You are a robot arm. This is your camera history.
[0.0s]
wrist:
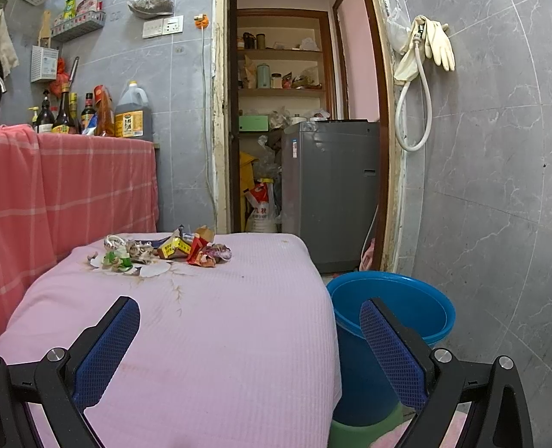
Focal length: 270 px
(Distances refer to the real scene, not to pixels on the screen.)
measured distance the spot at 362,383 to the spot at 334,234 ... 1.07m
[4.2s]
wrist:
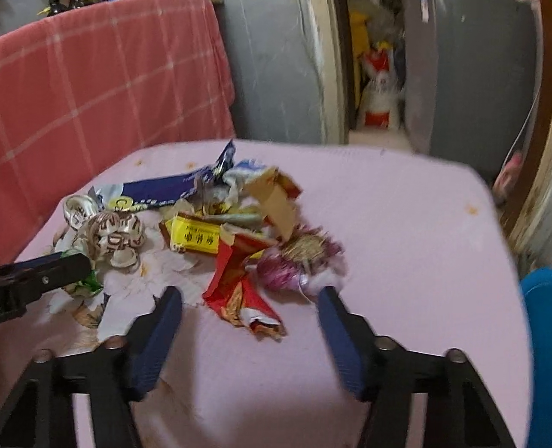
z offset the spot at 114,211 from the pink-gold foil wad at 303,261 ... 0.04m
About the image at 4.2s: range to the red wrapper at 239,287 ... 0.13m
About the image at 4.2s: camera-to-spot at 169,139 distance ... 0.43m
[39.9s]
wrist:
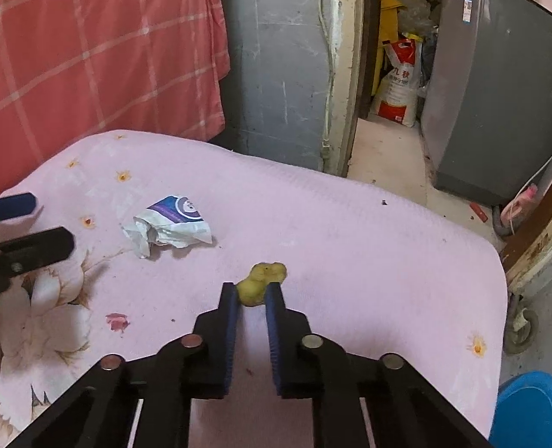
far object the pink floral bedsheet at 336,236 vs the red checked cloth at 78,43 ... the red checked cloth
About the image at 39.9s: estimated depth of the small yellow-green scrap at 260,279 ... 0.12m
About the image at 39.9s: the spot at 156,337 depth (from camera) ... 0.11m
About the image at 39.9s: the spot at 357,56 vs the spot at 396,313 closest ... the spot at 396,313
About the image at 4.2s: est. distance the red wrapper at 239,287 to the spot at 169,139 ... 0.40m
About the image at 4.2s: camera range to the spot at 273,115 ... 0.66m
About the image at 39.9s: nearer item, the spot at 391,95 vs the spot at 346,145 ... the spot at 346,145
